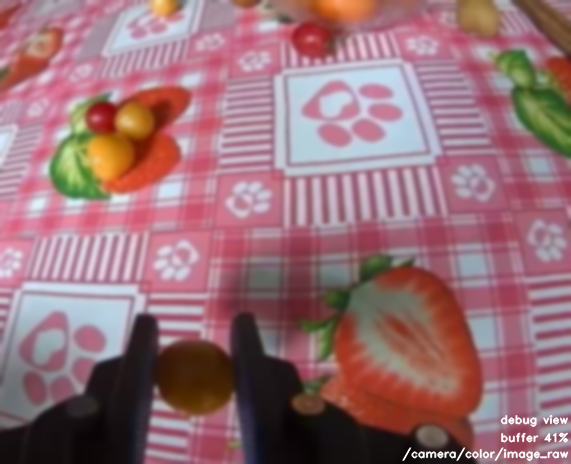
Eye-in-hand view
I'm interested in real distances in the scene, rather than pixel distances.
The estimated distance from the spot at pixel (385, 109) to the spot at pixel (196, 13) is 162 mm.
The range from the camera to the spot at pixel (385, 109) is 190 mm.
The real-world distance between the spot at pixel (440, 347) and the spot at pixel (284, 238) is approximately 74 mm.
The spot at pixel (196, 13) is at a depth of 262 mm.
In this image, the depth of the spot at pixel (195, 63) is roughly 230 mm.
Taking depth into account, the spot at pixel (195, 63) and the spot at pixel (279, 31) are 56 mm apart.
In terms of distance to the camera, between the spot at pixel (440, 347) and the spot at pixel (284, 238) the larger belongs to the spot at pixel (284, 238).
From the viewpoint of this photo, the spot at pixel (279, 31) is 233 mm away.
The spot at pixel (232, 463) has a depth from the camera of 125 mm.
